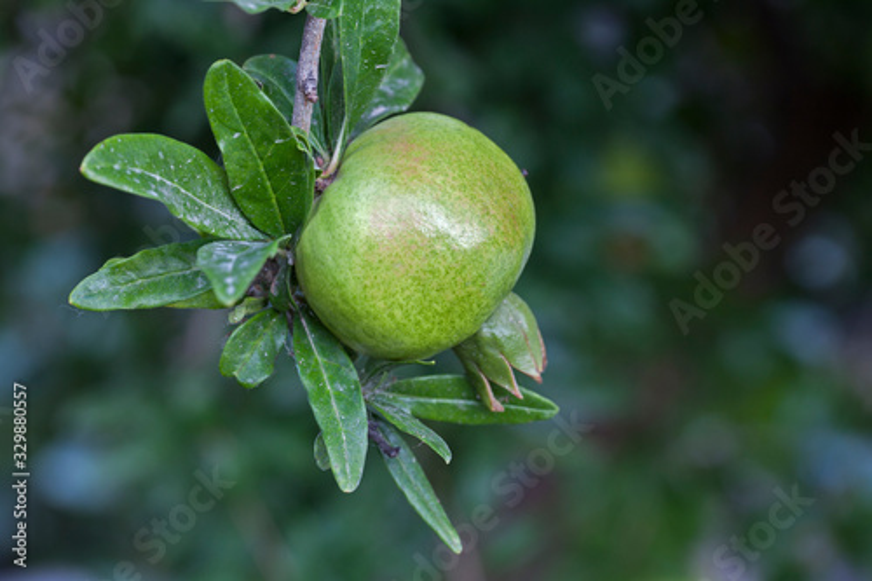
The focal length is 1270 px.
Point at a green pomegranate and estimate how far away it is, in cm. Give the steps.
Position in the image: (415, 238)
Edges: (344, 342), (483, 136)
Size in pixels = √((483 - 344)² + (342 - 136)²) = 249 px
Actual size ≈ 6.5 cm
Distance from the camera = focal length · actual size / size in pixels = 1270 · 6.5 / 249 = 33.2 cm
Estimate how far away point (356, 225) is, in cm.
32.5
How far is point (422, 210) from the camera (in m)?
0.33
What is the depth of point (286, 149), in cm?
32.6
